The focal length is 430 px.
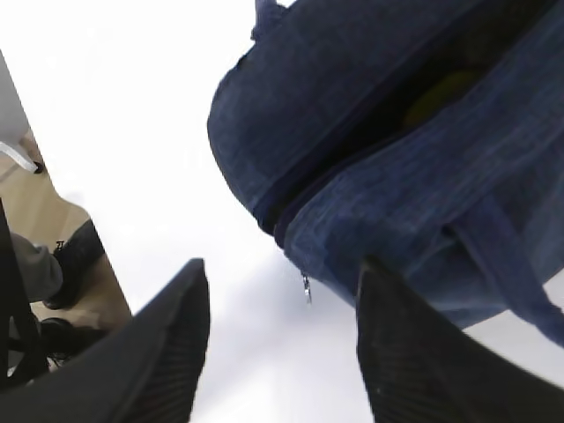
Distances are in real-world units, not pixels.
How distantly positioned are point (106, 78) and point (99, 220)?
180 millimetres

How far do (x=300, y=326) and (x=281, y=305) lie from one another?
22 millimetres

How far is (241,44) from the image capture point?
0.46 metres

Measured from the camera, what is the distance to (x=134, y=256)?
40.9 centimetres

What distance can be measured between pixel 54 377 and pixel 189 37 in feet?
1.57

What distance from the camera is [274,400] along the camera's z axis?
1.058 ft

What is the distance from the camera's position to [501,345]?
0.28 meters

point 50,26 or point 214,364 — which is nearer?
point 214,364

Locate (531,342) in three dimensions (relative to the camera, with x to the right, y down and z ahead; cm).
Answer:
(15.9, 9.4, 27.9)

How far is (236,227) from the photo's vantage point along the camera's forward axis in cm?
38.3

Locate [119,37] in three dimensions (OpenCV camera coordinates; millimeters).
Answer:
(-201, -193, 533)

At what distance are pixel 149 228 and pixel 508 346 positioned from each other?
1.020 ft

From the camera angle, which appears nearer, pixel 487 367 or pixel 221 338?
pixel 487 367

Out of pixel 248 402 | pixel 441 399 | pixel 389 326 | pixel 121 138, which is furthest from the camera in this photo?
pixel 121 138

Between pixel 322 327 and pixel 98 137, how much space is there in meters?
0.33

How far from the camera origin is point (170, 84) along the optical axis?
18.65 inches

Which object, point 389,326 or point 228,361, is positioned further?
point 228,361

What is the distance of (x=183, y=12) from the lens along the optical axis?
51.2cm

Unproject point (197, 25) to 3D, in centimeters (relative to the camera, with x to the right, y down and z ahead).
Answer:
(-9.8, -19.4, 49.6)

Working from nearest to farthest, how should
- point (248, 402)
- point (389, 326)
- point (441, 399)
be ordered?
point (441, 399)
point (389, 326)
point (248, 402)

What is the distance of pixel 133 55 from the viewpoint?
1.675 ft

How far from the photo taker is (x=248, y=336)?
0.35m
